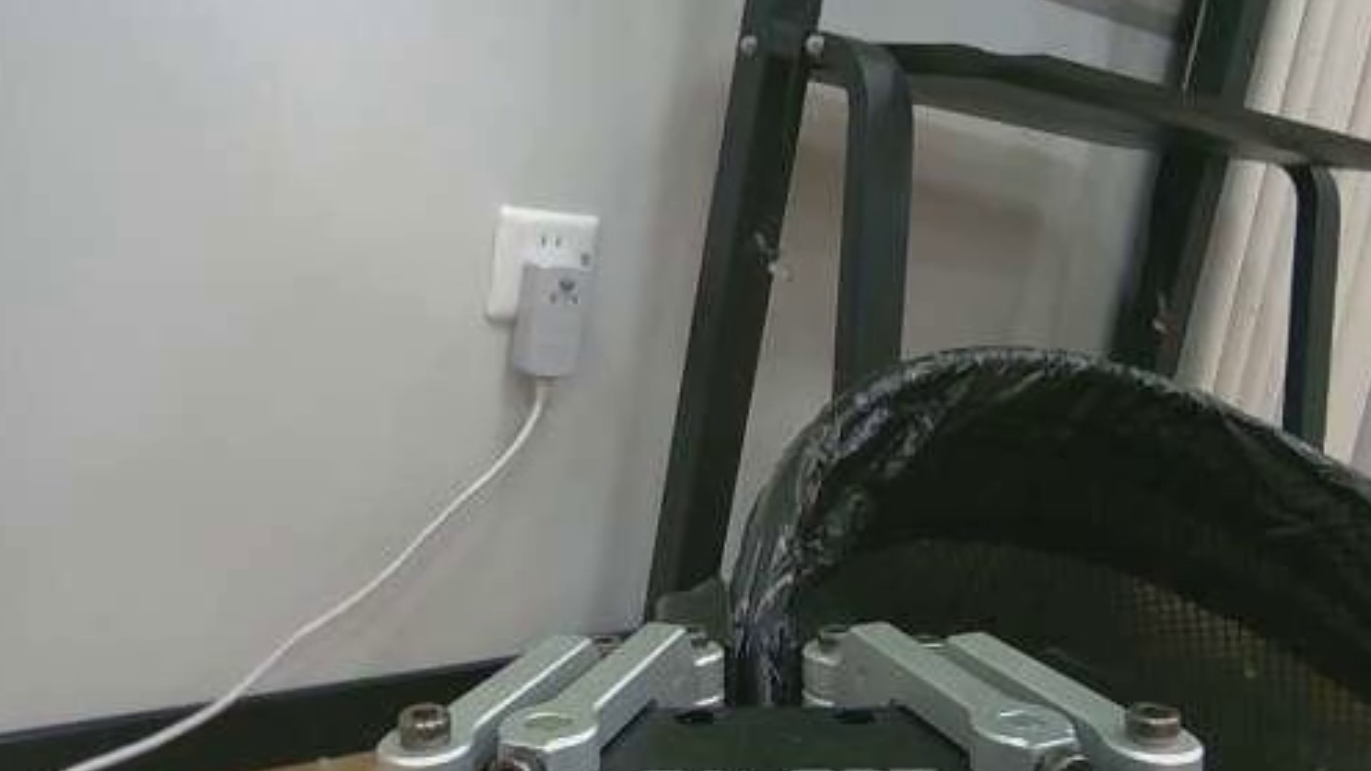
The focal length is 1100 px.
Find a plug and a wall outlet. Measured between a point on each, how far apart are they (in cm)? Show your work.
Plug: at (554, 291), depth: about 80.3 cm
Wall outlet: at (529, 236), depth: about 81.3 cm
Gap in the image plane: about 4.6 cm
Depth gap = 81.3 - 80.3 = 1.0 cm
Total distance = sqrt(gap in the image plane^2 + depth gap^2) = sqrt(4.6^2 + 1.0^2) = 4.7 cm
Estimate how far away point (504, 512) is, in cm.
87.1
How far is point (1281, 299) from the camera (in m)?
1.157
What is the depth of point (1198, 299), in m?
1.124
